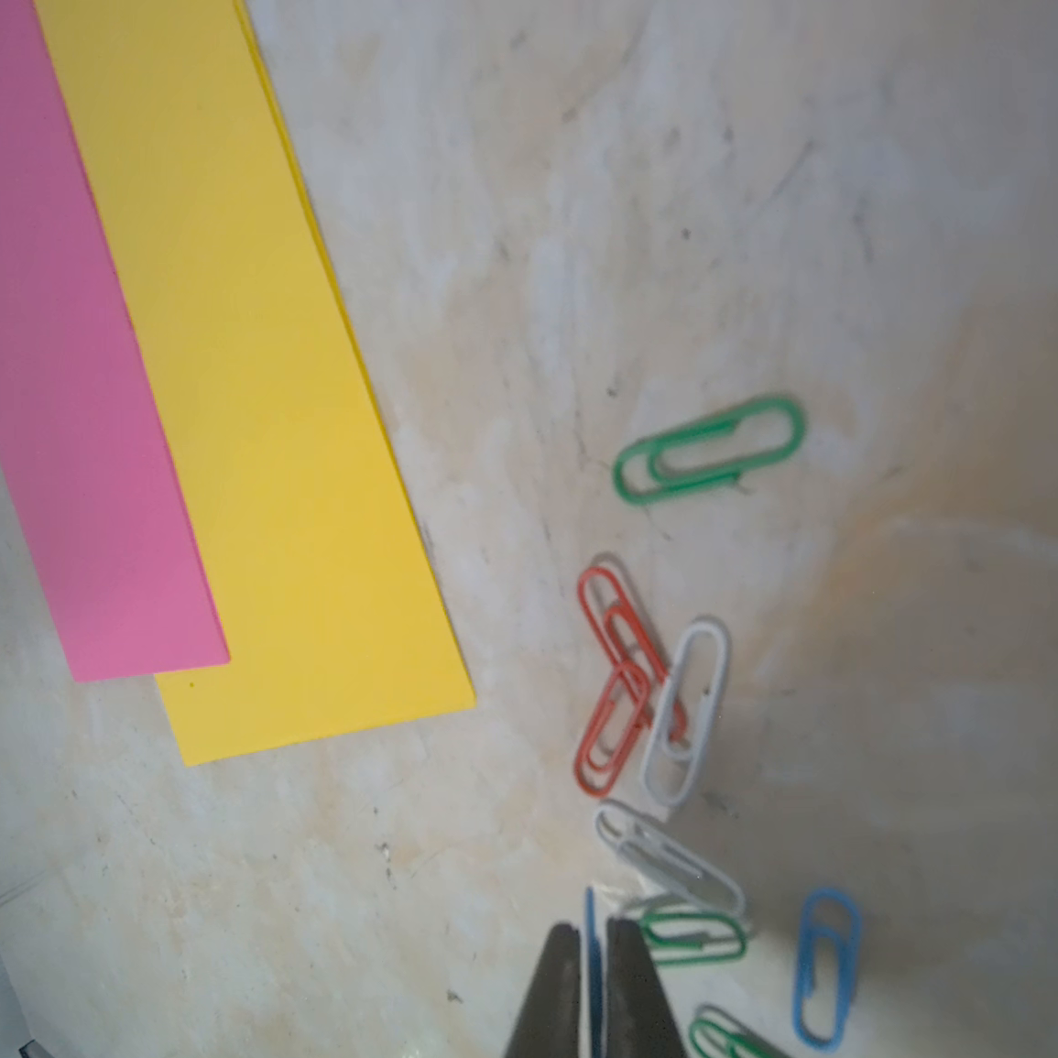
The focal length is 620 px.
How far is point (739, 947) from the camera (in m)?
0.10
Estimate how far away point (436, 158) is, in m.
0.10
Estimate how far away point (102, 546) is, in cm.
20.5
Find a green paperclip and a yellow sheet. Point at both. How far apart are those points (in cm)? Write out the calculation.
Green paperclip: pixel (720, 425), depth ≈ 8.1 cm
Yellow sheet: pixel (323, 585), depth ≈ 13.9 cm
Offset in the image plane ≈ 8.0 cm
Depth offset = 13.9 − 8.1 = 5.8 cm
Distance = √(offset in the image plane² + depth offset²) = √(8.0² + 5.8²) = 9.9 cm
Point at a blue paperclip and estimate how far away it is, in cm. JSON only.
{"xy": [812, 932], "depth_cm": 9.1}
